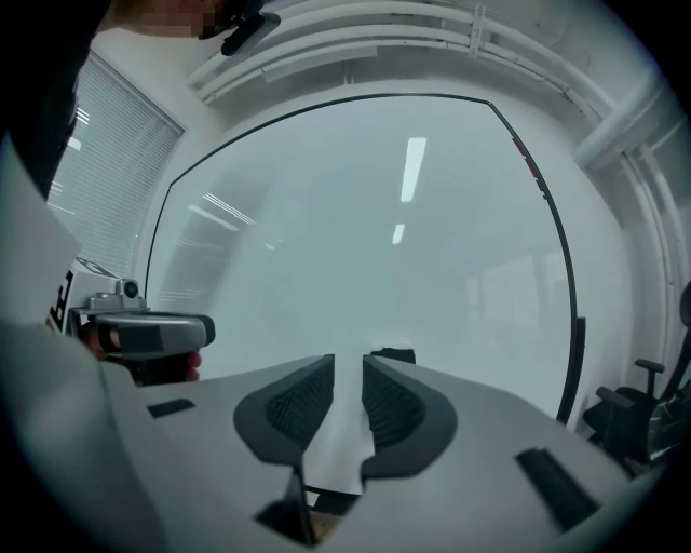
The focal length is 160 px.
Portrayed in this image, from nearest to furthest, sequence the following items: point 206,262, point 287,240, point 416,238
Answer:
point 416,238 < point 287,240 < point 206,262

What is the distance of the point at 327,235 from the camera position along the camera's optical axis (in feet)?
0.841

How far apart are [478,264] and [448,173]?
17.9 centimetres

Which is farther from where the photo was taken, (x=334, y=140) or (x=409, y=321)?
(x=334, y=140)

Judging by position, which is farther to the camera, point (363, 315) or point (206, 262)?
point (206, 262)

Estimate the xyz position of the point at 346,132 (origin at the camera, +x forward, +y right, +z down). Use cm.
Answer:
(29.4, -0.2, -32.4)

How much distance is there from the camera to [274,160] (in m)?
0.312

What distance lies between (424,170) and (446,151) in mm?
85

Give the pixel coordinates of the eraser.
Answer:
(393, 354)

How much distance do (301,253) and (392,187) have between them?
7.55 inches

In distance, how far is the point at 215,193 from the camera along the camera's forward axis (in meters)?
0.342

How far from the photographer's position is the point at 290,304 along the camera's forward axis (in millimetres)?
251

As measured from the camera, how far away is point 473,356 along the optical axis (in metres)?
0.186

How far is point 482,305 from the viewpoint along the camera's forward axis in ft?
0.642

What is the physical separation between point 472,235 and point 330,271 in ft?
0.749

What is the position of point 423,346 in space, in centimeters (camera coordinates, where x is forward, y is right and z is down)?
(20.4, 10.7, 9.6)

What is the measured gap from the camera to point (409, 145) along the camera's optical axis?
268 mm

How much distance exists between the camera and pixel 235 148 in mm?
363
